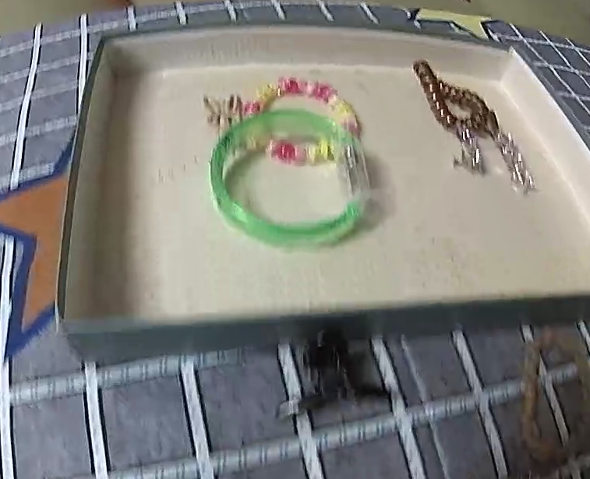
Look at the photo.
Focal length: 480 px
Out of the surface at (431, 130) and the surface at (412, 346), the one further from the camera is the surface at (431, 130).
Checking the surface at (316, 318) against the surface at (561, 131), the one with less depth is the surface at (316, 318).
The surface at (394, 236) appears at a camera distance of 229 mm.
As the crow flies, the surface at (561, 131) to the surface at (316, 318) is 237 mm.
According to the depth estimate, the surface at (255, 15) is 370 mm from the camera.
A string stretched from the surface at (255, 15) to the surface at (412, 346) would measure 299 mm.
